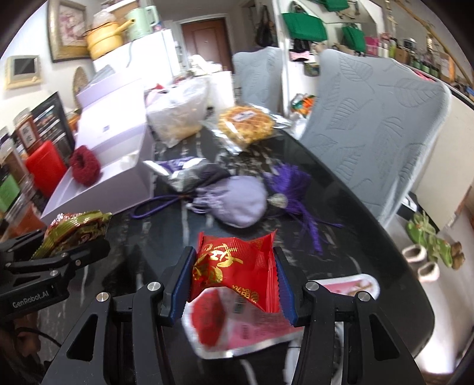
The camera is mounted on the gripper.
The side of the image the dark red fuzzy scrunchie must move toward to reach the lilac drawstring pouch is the right.
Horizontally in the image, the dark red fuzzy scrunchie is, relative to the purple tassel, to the left.
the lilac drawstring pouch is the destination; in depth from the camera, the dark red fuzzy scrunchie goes closer
